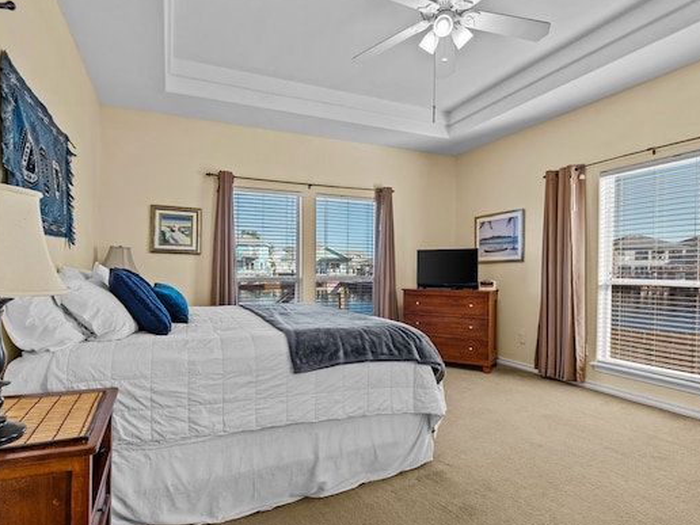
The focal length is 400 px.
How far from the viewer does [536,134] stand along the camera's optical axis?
4.48 metres

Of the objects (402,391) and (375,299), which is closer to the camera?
(402,391)

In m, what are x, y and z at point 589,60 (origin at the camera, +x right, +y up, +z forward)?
(1.91, 1.62, 3.28)

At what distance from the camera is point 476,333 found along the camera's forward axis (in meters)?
4.50

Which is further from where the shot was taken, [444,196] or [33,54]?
[444,196]

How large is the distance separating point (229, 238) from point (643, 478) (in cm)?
372

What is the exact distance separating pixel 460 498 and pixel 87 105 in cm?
391

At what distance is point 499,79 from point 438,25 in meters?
1.73

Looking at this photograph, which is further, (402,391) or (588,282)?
(588,282)

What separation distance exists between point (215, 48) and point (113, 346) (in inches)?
105

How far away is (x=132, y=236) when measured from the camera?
392cm

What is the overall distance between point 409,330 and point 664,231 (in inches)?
103

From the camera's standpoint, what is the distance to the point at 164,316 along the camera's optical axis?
2041 millimetres

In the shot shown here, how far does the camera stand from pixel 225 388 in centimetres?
179

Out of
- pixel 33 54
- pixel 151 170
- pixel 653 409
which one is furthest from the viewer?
pixel 151 170

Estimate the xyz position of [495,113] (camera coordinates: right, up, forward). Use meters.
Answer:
(1.49, 1.54, 4.18)

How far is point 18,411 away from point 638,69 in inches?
172

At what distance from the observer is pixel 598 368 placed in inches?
152

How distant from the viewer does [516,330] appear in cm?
475

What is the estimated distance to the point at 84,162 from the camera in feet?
10.4

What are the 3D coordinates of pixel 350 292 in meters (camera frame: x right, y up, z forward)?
(-0.01, -0.37, 5.02)

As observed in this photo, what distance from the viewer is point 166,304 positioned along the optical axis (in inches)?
94.9

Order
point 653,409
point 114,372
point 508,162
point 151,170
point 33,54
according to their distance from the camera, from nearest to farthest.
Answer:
1. point 114,372
2. point 33,54
3. point 653,409
4. point 151,170
5. point 508,162
